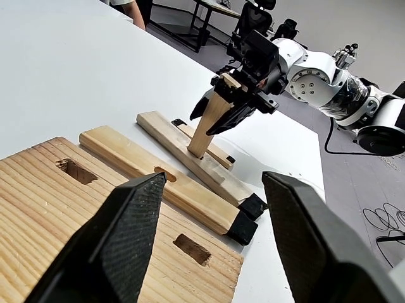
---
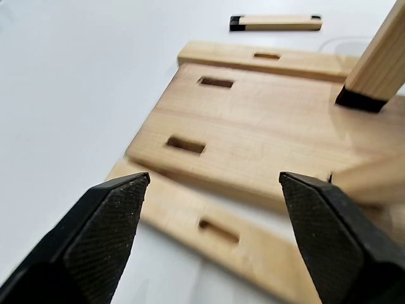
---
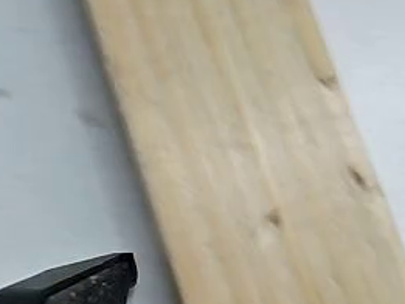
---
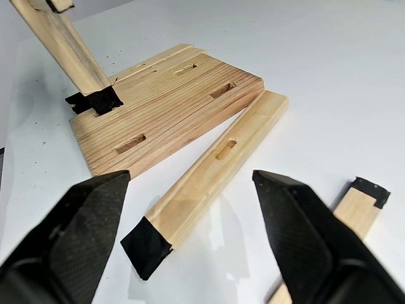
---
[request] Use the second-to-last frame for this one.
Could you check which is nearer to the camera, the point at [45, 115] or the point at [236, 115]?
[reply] point at [236, 115]
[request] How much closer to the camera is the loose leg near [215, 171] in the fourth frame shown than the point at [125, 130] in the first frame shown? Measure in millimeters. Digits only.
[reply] 120
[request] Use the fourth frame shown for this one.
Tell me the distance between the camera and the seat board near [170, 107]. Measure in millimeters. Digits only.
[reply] 235
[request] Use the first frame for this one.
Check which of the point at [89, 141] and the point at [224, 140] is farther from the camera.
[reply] point at [224, 140]
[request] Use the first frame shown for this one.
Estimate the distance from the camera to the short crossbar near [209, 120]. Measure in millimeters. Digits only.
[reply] 263
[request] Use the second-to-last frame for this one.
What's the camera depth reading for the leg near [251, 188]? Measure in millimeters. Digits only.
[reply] 85
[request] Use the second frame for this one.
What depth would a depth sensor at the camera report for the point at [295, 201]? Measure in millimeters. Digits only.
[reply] 82
